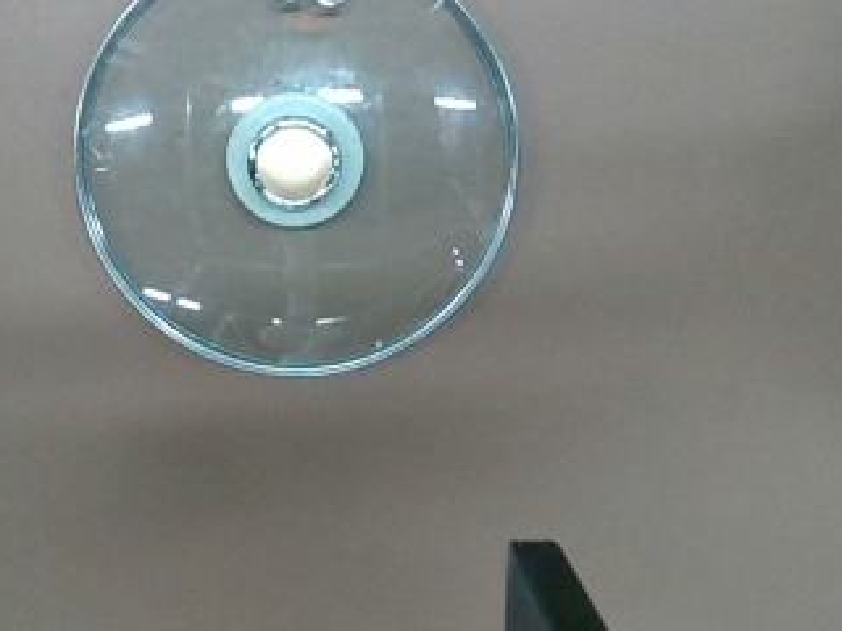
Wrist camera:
tool tip to the lid at 298,130: 35 centimeters
